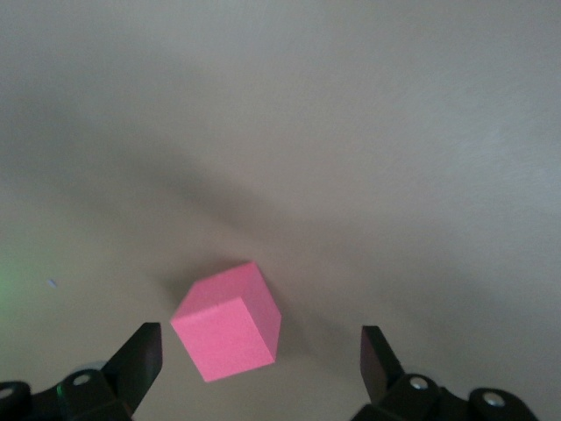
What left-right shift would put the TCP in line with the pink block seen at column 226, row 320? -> Looks like 3.0 cm to the left.
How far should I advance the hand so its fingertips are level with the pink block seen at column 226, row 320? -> Around 7.4 cm forward.
